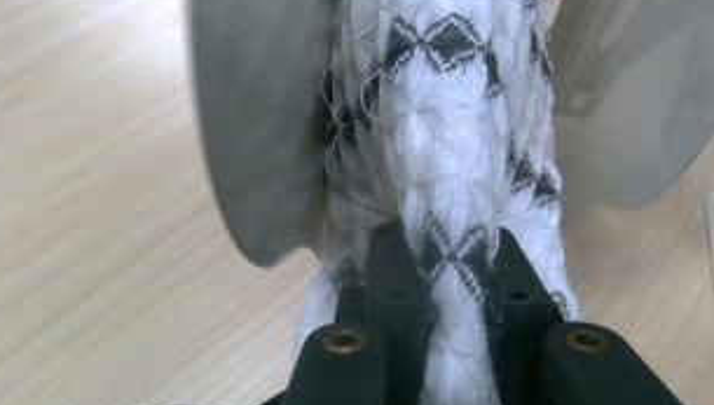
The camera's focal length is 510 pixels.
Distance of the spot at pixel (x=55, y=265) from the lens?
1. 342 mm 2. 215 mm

2. 215 mm

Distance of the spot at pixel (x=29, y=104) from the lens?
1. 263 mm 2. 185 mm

1. 263 mm

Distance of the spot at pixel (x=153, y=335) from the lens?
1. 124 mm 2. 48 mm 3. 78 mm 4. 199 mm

4. 199 mm

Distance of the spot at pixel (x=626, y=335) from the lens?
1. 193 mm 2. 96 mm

1. 193 mm

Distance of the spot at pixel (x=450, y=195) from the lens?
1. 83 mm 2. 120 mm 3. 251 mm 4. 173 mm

1. 83 mm

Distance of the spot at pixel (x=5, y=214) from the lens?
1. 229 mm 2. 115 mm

1. 229 mm

